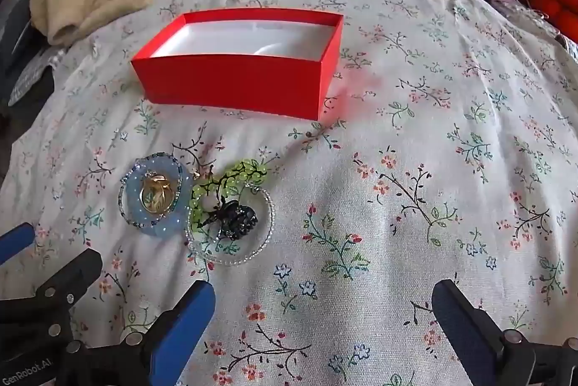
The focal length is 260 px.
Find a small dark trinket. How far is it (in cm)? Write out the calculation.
Position in the image: (237, 219)
Endpoints: (222, 237), (238, 201)
Apparent size = sqrt((238 - 222)^2 + (237 - 201)^2) = 39 px
Actual size ≈ 2.5 cm
Distance = focal length * actual size / apparent size = 260 * 2.5 / 39 = 16.7 cm
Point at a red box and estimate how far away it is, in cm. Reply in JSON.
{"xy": [204, 59], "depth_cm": 15.7}
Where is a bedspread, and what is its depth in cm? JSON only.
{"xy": [465, 152], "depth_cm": 18.9}
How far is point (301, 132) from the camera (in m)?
0.192
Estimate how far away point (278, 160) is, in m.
0.182
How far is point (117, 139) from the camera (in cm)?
18.0
